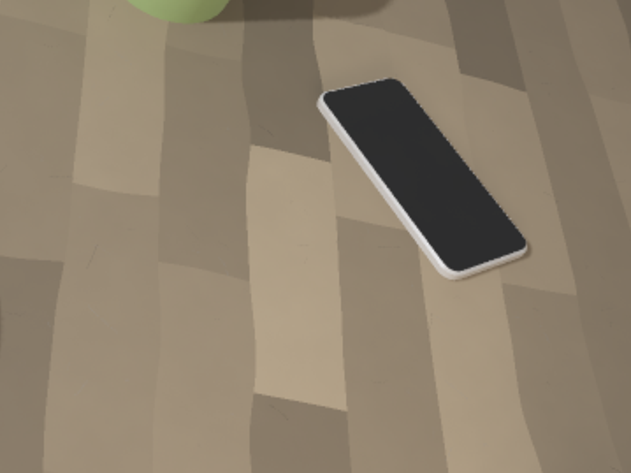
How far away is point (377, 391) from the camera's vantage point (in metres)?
0.73

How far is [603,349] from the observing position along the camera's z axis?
0.83 meters

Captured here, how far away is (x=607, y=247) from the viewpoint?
89.1 cm

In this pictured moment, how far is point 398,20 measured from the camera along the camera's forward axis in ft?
3.16
